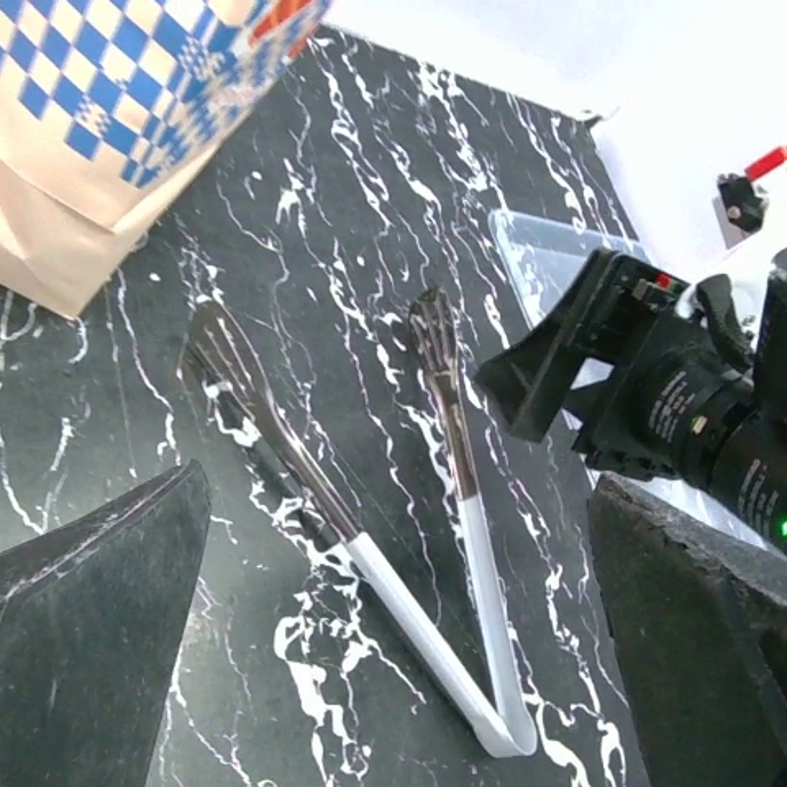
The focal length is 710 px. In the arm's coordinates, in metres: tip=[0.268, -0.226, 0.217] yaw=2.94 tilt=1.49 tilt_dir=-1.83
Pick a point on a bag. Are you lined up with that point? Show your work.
Bag: pixel (13, 123)
Where the gripper would land if lowered vertically: (109, 677)
Offset right in the picture ≈ -0.107 m
Offset up in the picture ≈ 0.177 m
Picture right, in the arm's axes = (cos(yaw), sin(yaw)) = (cos(2.94), sin(2.94)) = (-0.980, 0.200)
Picture up, in the arm's axes = (-sin(yaw), cos(yaw)) = (-0.200, -0.980)
Move = offset right · picture right + offset up · picture up = -0.107 · (-0.980, 0.200) + 0.177 · (-0.200, -0.980) = (0.069, -0.195) m
New position = tip + move = (0.268, -0.226) + (0.069, -0.195) = (0.337, -0.421) m
Distance to move = √(0.069² + (-0.195)²) = 0.207 m
Lined up (within 0.02 m)? 0.207 ≥ 0.02, so no
